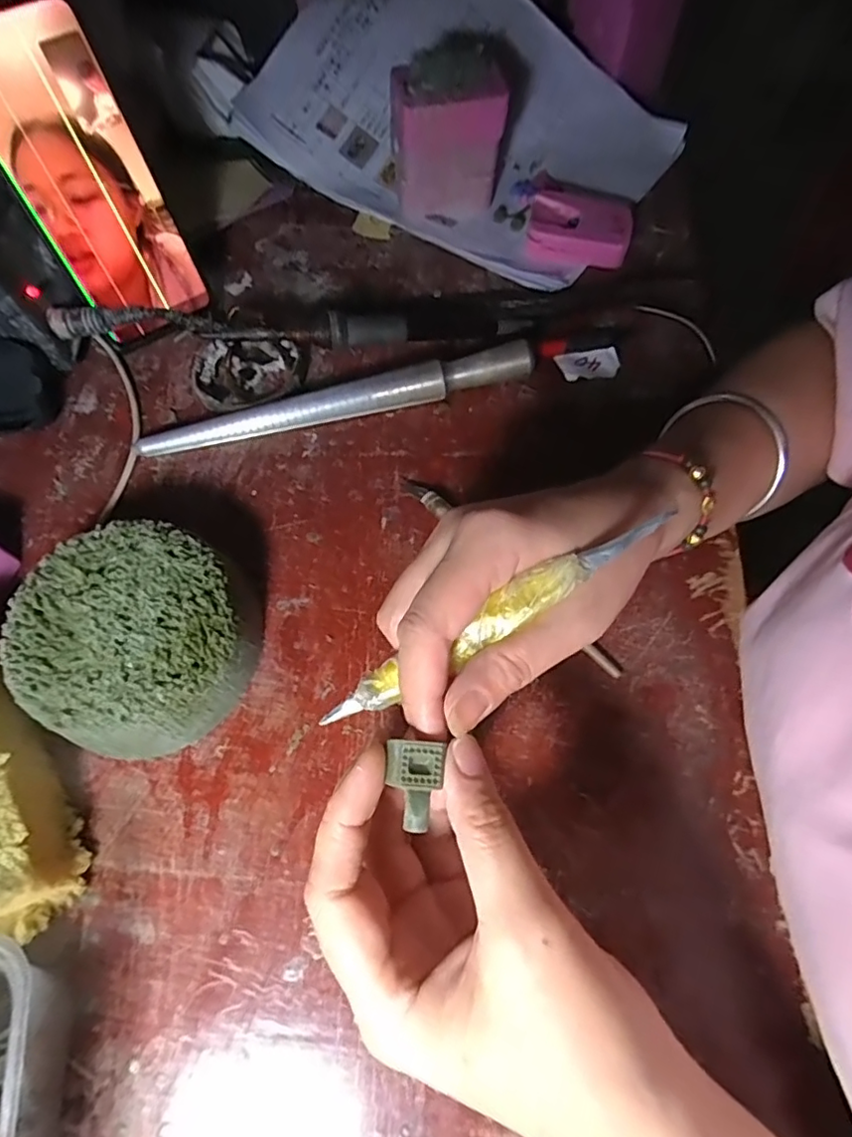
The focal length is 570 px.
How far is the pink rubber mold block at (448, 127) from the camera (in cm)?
39.6
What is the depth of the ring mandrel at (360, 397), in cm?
34.5
